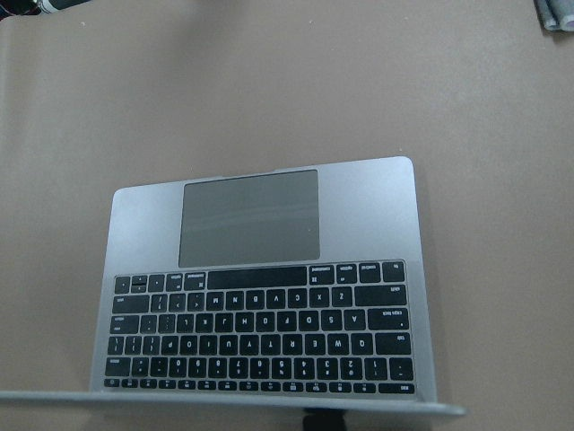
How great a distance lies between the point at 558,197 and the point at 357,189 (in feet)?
0.521

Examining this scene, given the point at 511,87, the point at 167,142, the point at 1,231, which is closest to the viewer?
the point at 511,87

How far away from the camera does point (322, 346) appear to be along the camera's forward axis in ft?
1.104

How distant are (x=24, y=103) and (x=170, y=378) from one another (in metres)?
0.405

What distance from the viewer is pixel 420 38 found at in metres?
0.403

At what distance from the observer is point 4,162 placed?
50.9 centimetres

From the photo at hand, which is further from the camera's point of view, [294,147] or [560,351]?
[294,147]

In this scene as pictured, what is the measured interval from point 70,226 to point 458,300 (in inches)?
15.60

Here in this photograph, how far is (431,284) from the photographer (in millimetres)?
336

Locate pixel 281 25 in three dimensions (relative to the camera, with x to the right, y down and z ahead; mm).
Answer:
(-8, -206, 452)

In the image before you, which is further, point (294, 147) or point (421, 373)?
point (294, 147)

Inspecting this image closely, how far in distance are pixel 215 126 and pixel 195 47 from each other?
0.110 meters

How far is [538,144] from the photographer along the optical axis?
0.345m

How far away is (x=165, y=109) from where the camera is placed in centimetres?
46.3

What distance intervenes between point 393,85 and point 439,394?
10.72 inches

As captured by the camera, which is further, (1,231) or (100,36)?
(100,36)

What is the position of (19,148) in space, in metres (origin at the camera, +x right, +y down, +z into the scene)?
(-0.331, -0.081, 0.509)

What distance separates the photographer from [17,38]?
0.572 m

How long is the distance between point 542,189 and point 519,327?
0.366 ft

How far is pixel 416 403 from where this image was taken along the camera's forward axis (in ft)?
1.009

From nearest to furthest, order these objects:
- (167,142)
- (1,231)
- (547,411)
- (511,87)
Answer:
(547,411) → (511,87) → (167,142) → (1,231)

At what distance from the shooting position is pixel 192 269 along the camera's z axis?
387 mm

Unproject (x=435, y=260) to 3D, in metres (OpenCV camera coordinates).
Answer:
(0.121, 0.038, 0.340)
